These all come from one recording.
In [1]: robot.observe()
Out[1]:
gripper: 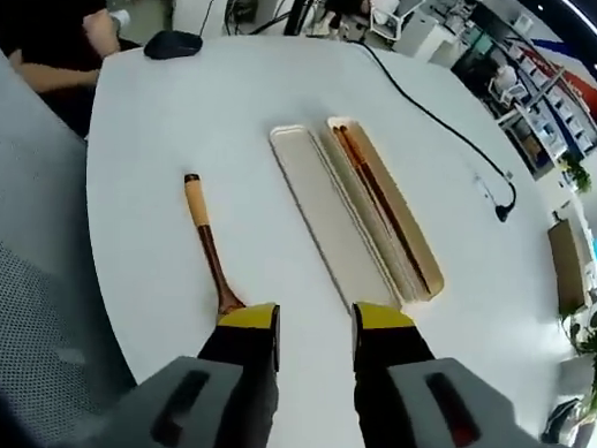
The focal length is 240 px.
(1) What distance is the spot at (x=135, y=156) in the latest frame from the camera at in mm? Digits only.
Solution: 208
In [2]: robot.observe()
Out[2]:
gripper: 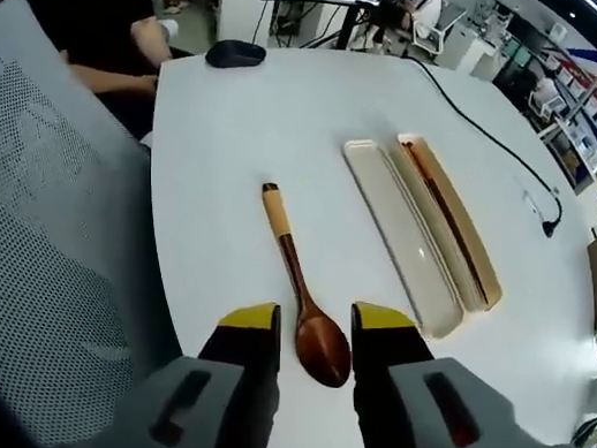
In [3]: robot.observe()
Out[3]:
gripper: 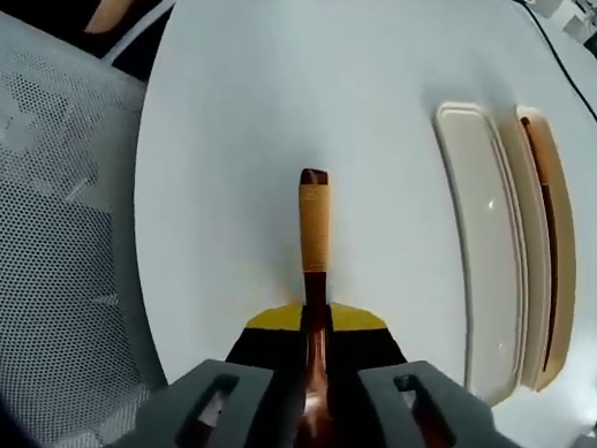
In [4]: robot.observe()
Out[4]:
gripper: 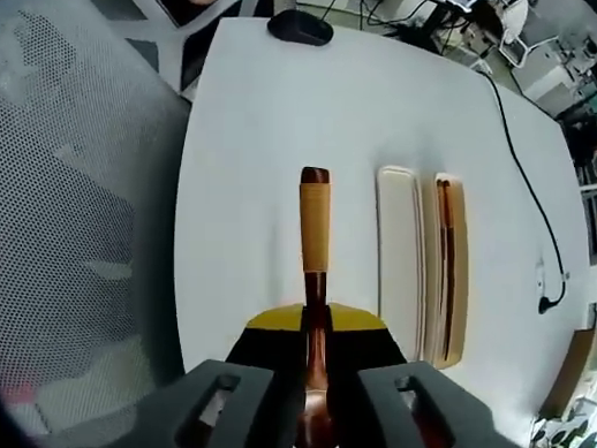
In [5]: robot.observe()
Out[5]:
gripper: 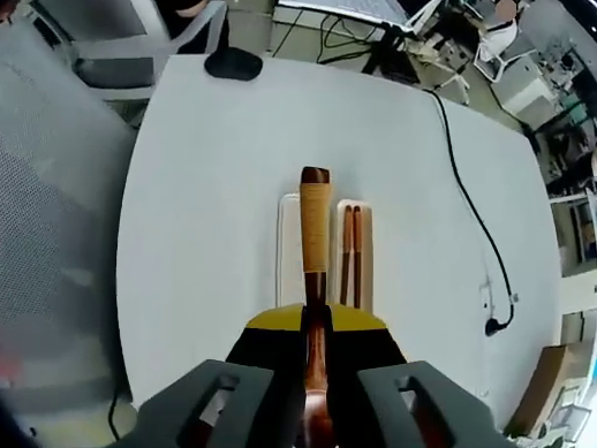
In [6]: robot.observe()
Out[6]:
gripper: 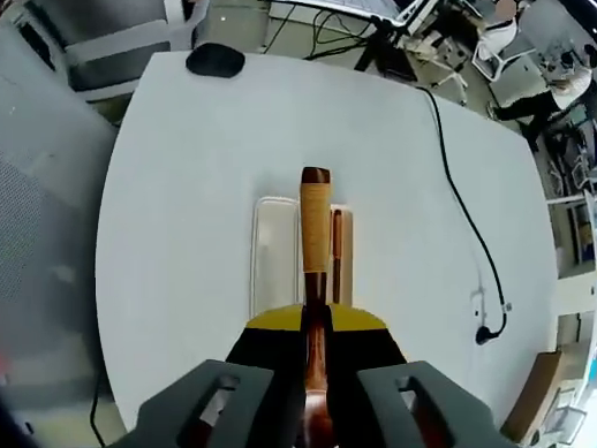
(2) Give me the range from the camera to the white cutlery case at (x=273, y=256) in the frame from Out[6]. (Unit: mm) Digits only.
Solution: 288
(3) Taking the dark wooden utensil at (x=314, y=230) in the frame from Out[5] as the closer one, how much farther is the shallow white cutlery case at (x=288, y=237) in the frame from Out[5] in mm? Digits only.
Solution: 179
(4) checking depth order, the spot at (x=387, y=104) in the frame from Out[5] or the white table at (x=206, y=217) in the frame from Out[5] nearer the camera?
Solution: white table at (x=206, y=217) in the frame from Out[5]
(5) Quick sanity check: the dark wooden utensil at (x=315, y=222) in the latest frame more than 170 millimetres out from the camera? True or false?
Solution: false
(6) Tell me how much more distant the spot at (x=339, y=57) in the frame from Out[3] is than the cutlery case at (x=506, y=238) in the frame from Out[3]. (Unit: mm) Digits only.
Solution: 24
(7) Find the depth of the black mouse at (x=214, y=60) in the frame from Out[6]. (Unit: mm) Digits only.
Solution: 303
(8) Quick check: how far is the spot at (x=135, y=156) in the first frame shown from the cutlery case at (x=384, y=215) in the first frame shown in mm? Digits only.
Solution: 279
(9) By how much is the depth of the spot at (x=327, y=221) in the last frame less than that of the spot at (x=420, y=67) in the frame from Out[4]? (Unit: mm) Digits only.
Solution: 202
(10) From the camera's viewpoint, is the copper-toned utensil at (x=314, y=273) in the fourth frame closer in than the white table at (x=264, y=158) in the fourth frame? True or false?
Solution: true
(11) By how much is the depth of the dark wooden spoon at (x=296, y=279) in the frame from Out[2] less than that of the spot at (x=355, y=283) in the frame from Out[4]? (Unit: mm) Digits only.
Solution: 40
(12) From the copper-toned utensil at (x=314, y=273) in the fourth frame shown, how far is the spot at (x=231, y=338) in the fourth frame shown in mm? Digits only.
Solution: 139
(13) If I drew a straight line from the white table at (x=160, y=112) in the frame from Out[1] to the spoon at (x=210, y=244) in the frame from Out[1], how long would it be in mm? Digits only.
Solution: 182
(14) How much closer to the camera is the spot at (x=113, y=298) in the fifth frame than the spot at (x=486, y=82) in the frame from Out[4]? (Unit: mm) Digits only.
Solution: 84
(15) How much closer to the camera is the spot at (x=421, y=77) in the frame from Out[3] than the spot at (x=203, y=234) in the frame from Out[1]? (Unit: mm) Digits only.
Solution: 55
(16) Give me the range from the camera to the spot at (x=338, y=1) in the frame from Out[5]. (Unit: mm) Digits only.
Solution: 297
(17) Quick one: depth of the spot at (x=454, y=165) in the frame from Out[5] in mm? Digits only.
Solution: 409
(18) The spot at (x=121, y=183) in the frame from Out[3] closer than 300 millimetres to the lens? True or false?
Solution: true
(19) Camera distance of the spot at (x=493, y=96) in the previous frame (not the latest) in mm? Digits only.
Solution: 2121
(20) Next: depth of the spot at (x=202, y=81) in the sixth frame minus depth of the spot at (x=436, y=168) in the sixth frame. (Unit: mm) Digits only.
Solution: -78
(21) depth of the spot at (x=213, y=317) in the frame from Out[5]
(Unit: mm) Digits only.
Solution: 259
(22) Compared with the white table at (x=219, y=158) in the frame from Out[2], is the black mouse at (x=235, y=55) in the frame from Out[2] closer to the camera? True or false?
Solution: false
